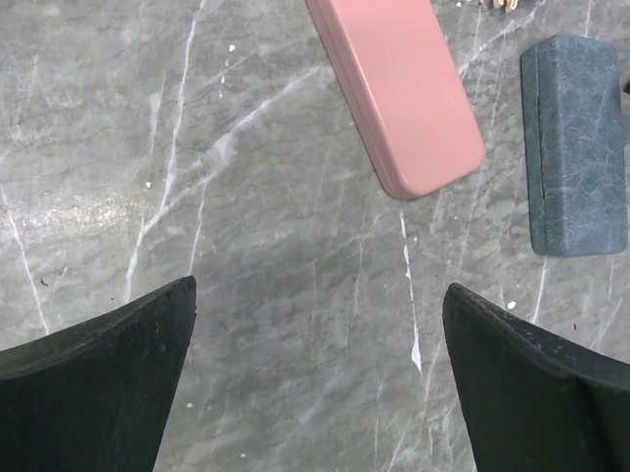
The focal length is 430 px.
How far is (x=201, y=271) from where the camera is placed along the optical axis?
24.7 cm

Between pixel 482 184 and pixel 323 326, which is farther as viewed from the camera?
pixel 482 184

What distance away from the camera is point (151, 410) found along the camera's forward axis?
0.379 ft

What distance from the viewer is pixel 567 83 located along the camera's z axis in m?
0.292

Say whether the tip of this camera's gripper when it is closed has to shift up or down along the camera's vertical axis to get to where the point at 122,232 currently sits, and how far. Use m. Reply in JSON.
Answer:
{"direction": "up", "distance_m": 0.020}

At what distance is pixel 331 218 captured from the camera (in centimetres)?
27.2

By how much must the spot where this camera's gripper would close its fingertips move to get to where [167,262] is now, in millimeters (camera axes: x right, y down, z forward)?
(-83, -4, 92)

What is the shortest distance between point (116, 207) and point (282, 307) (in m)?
0.108

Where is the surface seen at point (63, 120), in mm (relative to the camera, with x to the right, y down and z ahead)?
(-131, -61, 228)

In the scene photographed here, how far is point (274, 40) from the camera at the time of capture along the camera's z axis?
10.39 inches

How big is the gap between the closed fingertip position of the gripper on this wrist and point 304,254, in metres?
0.116

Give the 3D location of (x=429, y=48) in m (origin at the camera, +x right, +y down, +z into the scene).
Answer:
(0.072, -0.117, 0.261)

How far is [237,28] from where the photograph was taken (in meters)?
0.257

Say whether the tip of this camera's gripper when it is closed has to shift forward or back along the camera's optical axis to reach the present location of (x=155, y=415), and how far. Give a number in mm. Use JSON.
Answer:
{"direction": "back", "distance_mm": 31}

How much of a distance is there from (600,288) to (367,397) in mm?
225

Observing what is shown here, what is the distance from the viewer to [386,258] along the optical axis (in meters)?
0.282

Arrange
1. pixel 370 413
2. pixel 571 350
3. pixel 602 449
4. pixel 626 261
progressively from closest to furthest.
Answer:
pixel 602 449 → pixel 571 350 → pixel 370 413 → pixel 626 261

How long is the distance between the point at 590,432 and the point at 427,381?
0.794 feet

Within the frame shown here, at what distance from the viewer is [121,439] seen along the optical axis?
0.100 m

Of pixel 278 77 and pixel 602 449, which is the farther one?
pixel 278 77

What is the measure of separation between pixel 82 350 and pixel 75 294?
0.161m

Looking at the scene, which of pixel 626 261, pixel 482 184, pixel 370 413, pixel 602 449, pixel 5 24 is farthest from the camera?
pixel 626 261

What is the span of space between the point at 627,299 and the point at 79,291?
1.360ft

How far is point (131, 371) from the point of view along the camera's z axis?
0.104 m

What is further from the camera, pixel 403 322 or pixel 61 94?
pixel 403 322

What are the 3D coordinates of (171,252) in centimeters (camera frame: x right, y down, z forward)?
(-8.0, 0.9, 24.2)

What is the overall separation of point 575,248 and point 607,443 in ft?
0.914
